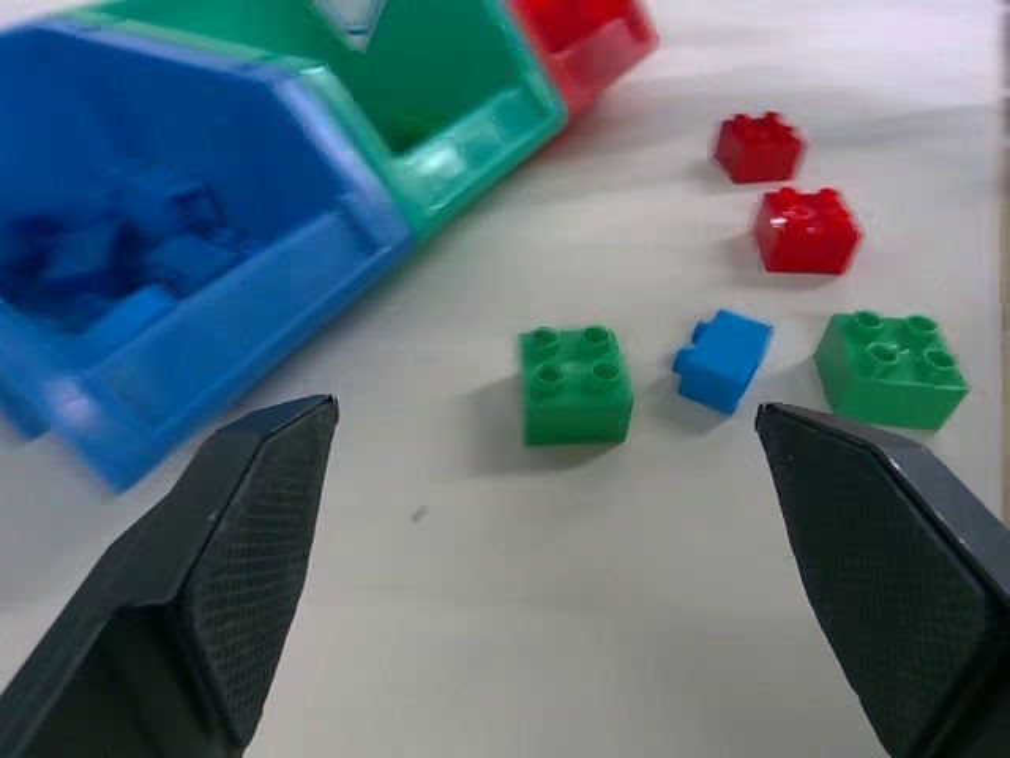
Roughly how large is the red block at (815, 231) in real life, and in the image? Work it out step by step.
Real size ~ 4.0 cm
Edge pixels: (753, 231), (860, 231)
Size in pixels = 860 - 753 = 107 px
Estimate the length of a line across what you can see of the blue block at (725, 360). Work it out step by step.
Real size ~ 2.1 cm
Edge pixels: (691, 343), (753, 374)
Size in pixels = sqrt((753 - 691)**2 + (374 - 343)**2) = 69 px
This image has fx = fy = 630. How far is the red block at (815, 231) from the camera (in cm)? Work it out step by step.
Distance from the camera = focal length * real size / size in pixels = 630 * 4.0 / 107 = 23.6 cm
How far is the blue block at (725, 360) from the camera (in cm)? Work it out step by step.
Distance from the camera = focal length * real size / size in pixels = 630 * 2.1 / 69 = 19.2 cm
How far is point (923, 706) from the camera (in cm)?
6.3
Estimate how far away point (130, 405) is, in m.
0.156
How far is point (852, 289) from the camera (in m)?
0.237
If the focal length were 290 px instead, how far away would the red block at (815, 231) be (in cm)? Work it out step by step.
Distance from the camera = focal length * real size / size in pixels = 290 * 4.0 / 107 = 10.8 cm
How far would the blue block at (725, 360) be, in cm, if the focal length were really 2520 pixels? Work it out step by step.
Distance from the camera = focal length * real size / size in pixels = 2520 * 2.1 / 69 = 76.7 cm
